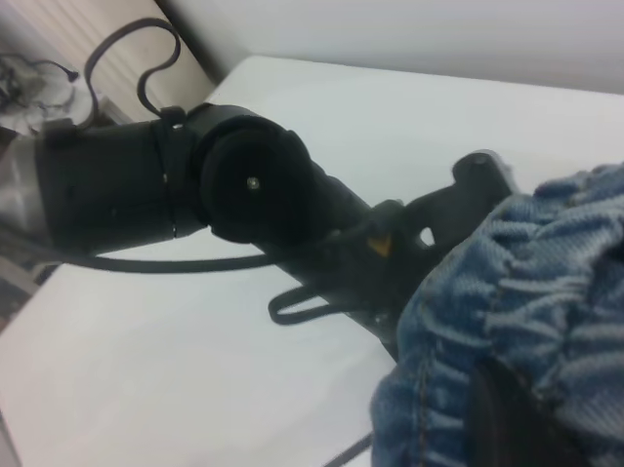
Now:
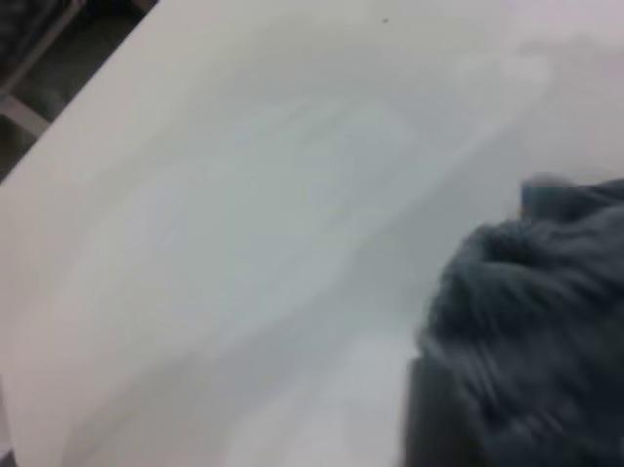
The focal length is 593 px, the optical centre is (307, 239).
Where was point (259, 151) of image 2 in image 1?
[245, 282]
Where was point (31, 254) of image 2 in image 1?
[59, 377]
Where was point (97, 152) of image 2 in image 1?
[110, 291]
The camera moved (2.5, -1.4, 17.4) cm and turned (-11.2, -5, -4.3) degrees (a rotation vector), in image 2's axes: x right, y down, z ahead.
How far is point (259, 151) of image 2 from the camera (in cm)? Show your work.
Same point in image 1: (245, 282)
Lens distortion: small
Without the rotation = (245, 282) rotated by (11.2, 5, 4.3) degrees = (298, 163)
Parallax in x = 298 - 259 = 39 px
Pixels from centre = 298 - 307 = -9 px
Depth = (focal length * move right - pixels from centre * move ahead) / parallax = (593 * 2.5 - (-9) * 17.4) / 39 = (1482.5 - (-156.6)) / 39 = 1639.1 / 39 = 42.0 cm
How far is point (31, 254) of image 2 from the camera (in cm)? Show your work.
Same point in image 1: (59, 377)
Lens distortion: small
Without the rotation = (59, 377) rotated by (11.2, 5, 4.3) degrees = (118, 240)
Parallax in x = 118 - 31 = 87 px
Pixels from centre = 118 - 307 = -189 px
Depth = (focal length * move right - pixels from centre * move ahead) / parallax = (593 * 2.5 - (-189) * 17.4) / 87 = (1482.5 - (-3288.6)) / 87 = 4771.1 / 87 = 54.8 cm
